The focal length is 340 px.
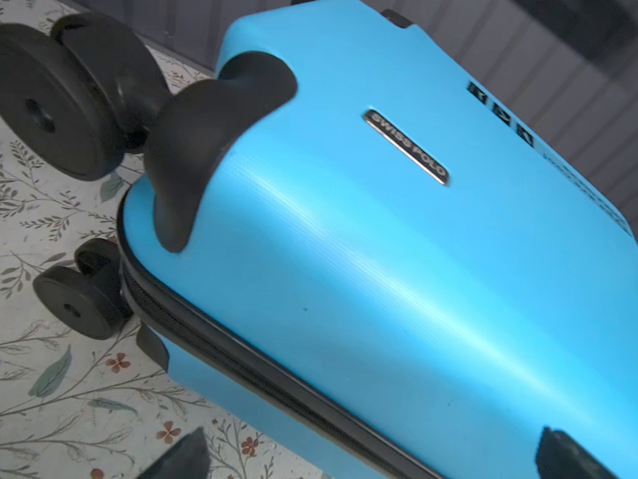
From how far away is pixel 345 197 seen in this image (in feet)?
0.401

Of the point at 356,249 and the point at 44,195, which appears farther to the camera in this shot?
the point at 44,195

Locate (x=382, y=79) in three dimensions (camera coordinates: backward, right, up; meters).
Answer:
(-0.189, 0.036, 0.082)

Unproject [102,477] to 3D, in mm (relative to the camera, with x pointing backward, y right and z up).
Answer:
(-237, -135, -143)

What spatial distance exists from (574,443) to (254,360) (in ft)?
0.368

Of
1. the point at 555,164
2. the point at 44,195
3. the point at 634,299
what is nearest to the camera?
the point at 634,299

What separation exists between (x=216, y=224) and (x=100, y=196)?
0.291 m

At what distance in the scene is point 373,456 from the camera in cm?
14.3

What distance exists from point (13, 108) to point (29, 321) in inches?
6.30

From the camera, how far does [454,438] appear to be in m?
0.125

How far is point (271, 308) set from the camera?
0.133 metres

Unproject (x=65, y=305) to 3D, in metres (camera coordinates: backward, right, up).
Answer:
(-0.266, -0.171, -0.043)

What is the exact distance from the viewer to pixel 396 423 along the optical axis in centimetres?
13.2

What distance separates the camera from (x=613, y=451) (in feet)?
0.367

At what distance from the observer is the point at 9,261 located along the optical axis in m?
0.302

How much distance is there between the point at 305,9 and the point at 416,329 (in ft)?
0.575

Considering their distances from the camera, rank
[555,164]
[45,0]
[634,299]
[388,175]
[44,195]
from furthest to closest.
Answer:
[45,0]
[44,195]
[555,164]
[634,299]
[388,175]

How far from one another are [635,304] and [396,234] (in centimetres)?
16.6

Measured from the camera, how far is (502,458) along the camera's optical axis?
0.122m

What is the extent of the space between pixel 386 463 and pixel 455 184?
0.122m

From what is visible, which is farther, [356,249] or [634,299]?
[634,299]

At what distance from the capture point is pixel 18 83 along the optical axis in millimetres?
174

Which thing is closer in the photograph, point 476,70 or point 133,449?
point 133,449
